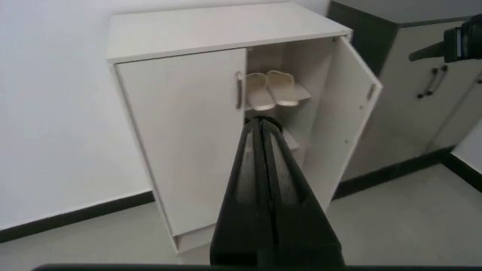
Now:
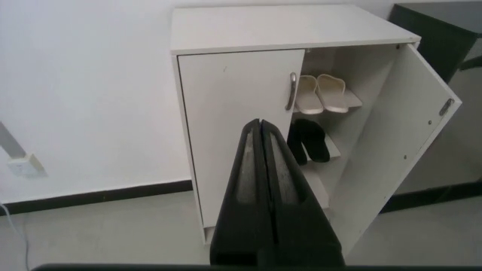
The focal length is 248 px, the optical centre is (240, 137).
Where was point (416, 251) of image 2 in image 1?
[376, 226]
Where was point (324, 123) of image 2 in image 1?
[280, 117]
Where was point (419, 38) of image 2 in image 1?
[351, 30]
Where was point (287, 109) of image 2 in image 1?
[238, 108]
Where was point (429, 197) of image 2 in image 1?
[383, 175]
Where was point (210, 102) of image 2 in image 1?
[158, 108]
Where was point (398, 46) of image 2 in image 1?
[333, 39]
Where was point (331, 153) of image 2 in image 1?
[290, 145]
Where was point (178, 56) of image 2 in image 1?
[116, 64]
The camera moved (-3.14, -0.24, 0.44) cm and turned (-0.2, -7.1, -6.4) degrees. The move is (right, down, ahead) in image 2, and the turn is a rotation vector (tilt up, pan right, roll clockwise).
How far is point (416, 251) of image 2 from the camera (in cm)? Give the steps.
Match in image 1: (376, 226)
Lens distortion: small
Without the rotation = (376, 226) rotated by (0.2, 7.1, 6.4) degrees = (407, 249)
Shift in x = 407 − 416 = -9 px, too small to triangulate
Depth by eye ≈ 94.8 cm
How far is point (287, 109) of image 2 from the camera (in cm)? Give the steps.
Match in image 1: (238, 108)
Lens distortion: small
Without the rotation = (238, 108) rotated by (0.2, 7.1, 6.4) degrees = (272, 109)
Shift in x = 272 − 287 = -15 px
Pixels from centre = 272 − 240 = 32 px
Depth = (focal length × move right − pixels from centre × move ahead) ÷ shift = (248 × (-3.14) − 32 × 0.44) ÷ (-15) = (-778.72 − 14.08) ÷ (-15) = -792.8 ÷ (-15) = 52.9 cm
